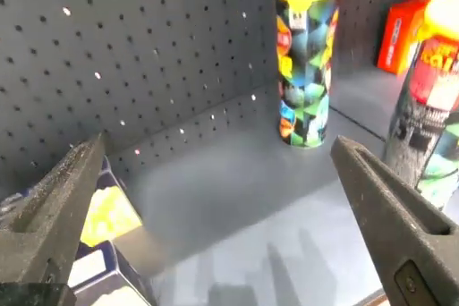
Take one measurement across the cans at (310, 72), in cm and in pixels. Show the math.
Actual size ≈ 5.9 cm
Edges: (279, 72), (331, 72)
Apparent size = 331 − 279 = 52 px
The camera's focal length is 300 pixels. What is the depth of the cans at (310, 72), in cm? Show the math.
Distance = focal length × actual size / apparent size = 300 × 5.9 / 52 = 34.0 cm
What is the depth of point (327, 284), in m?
0.283
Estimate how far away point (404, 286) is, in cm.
8.0
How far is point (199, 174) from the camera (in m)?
0.417
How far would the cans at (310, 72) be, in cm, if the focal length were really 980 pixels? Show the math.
Distance = focal length × actual size / apparent size = 980 × 5.9 / 52 = 111.2 cm
